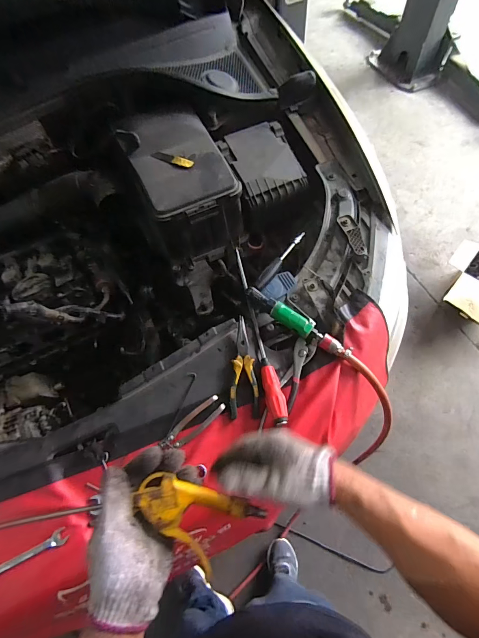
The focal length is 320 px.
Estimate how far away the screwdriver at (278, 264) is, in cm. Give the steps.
Edge pixels: (305, 233), (256, 288)
Physical size across the view ≈ 15.6 cm
Apparent size = √((305 - 256)² + (288 - 233)²) = 74 px
Depth = focal length · physical size / apparent size = 320 · 15.6 / 74 = 67.5 cm
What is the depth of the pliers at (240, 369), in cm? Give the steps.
Edge pixels: (241, 316), (231, 419)
Physical size across the view ≈ 19.4 cm
Apparent size = √((241 - 231)² + (419 - 316)²) = 103 px
Depth = focal length · physical size / apparent size = 320 · 19.4 / 103 = 60.3 cm
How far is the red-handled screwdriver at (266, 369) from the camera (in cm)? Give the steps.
Edge pixels: (238, 248), (274, 425)
Physical size across the view ≈ 35.8 cm
Apparent size = √((274 - 238)² + (425 - 248)²) = 181 px
Depth = focal length · physical size / apparent size = 320 · 35.8 / 181 = 63.3 cm
